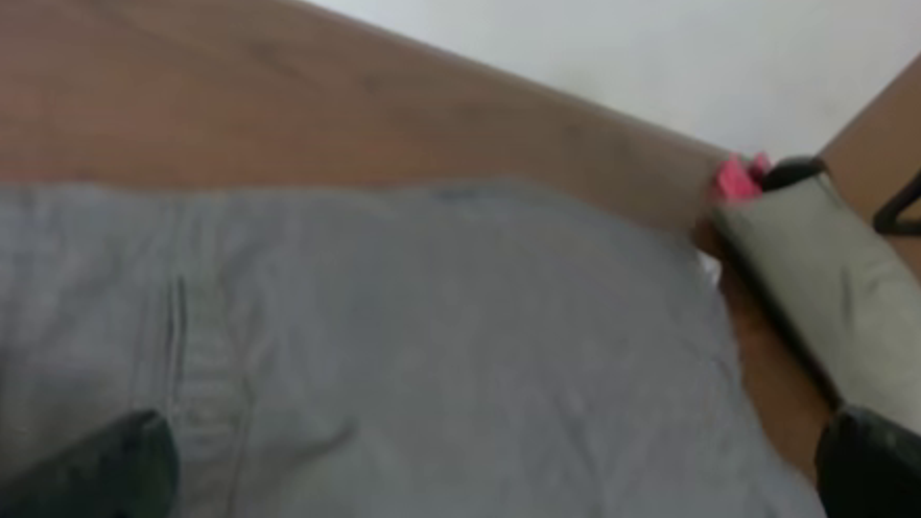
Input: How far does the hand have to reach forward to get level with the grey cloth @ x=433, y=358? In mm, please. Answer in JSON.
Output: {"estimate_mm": 248}
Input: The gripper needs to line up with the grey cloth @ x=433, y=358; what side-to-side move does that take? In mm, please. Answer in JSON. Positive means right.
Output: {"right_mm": -39}
